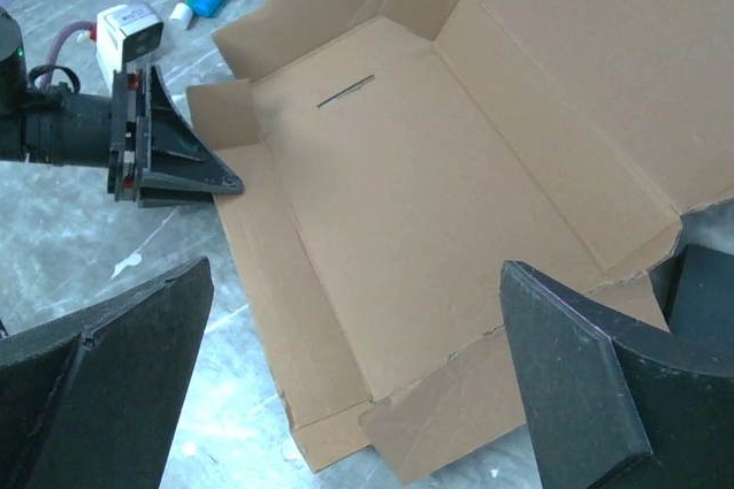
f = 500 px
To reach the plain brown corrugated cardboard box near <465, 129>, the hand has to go right.
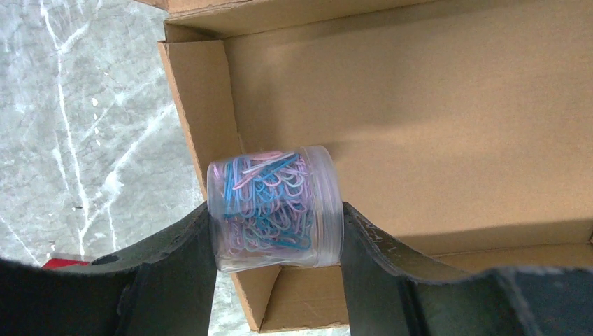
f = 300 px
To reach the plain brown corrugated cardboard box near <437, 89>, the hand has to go right.
